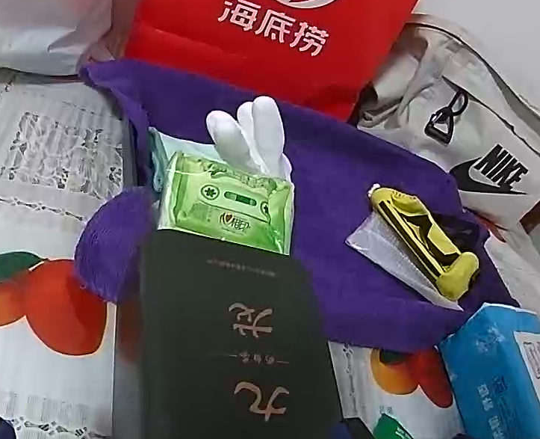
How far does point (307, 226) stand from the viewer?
334 millimetres

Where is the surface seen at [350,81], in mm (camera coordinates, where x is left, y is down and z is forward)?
(-82, -134, 431)

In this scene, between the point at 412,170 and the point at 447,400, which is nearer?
the point at 447,400

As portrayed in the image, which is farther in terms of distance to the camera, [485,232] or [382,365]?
[485,232]

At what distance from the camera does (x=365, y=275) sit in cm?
32.6

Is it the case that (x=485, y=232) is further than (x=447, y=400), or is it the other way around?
(x=485, y=232)

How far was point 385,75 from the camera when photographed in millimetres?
470

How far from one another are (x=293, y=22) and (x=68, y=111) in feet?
0.67

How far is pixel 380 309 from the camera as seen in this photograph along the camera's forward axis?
0.26 m

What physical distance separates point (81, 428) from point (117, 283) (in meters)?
0.07

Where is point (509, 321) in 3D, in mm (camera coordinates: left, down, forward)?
(-172, 62, 288)

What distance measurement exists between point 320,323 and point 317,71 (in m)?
0.29

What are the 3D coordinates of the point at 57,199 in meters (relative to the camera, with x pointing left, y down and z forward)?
(0.120, -0.014, 0.244)

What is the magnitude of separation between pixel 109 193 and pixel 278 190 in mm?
103

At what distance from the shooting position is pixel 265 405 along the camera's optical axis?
5.70 inches

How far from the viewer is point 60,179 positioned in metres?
0.26

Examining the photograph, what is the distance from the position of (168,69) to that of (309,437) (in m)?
0.29

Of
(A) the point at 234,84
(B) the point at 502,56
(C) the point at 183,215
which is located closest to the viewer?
(C) the point at 183,215

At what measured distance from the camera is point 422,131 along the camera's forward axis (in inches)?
18.72

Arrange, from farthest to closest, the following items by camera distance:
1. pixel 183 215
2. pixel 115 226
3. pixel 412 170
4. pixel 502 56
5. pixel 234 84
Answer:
pixel 502 56 > pixel 412 170 > pixel 234 84 > pixel 183 215 > pixel 115 226

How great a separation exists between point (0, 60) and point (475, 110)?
0.46 meters

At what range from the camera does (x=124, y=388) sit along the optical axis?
158 millimetres

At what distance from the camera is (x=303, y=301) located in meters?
0.19
